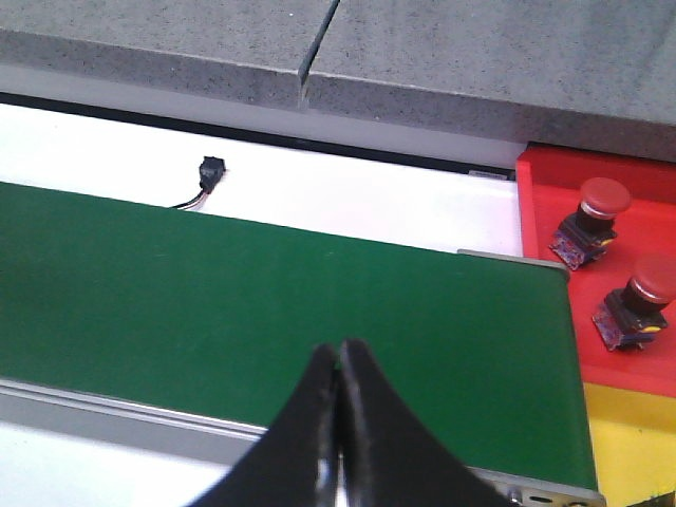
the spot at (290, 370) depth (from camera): 305 millimetres
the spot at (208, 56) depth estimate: 487 millimetres
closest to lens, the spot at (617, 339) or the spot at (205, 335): the spot at (205, 335)
